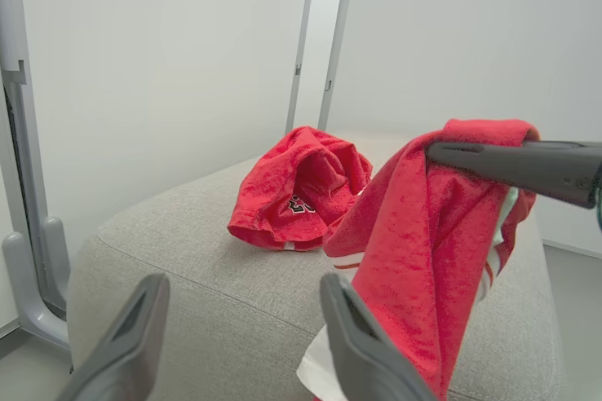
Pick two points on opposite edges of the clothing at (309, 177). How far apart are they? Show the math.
Real size ≈ 14.8 cm
Endpoints: (256, 246), (339, 139)
Size in pixels = sqrt((339 - 256)^2 + (246 - 139)^2) = 135 px
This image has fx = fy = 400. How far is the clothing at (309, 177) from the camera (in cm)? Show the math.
Depth = focal length * real size / size in pixels = 400 * 14.8 / 135 = 43.9 cm
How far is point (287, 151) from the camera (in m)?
0.395
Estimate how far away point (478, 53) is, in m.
1.117
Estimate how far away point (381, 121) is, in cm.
133.5
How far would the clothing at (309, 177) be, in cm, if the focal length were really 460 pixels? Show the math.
Depth = focal length * real size / size in pixels = 460 * 14.8 / 135 = 50.4 cm
